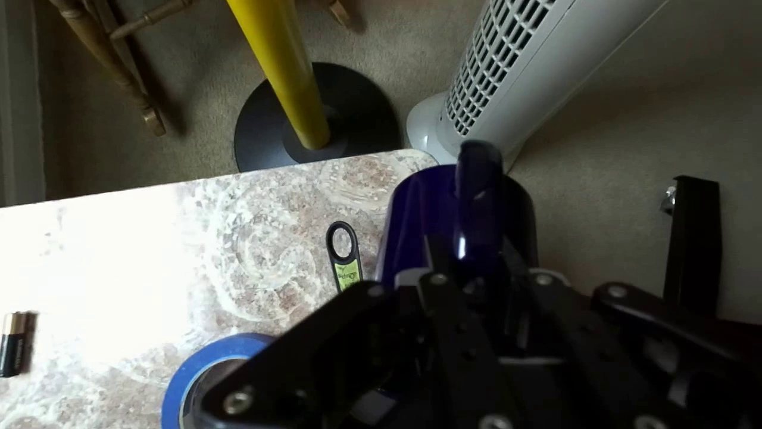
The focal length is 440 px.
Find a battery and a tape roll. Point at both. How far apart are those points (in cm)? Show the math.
Battery: pixel (13, 345), depth ~ 33.8 cm
Tape roll: pixel (178, 381), depth ~ 32.3 cm
Gap in the image plane ~ 13.6 cm
Depth gap = 33.8 - 32.3 = 1.5 cm
Total distance = sqrt(gap in the image plane**2 + depth gap**2) = sqrt(13.6**2 + 1.5**2) = 13.7 cm
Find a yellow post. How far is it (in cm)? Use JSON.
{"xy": [285, 77], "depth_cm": 56.2}
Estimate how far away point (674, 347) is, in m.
0.103
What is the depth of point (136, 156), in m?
0.935
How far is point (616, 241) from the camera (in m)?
0.940
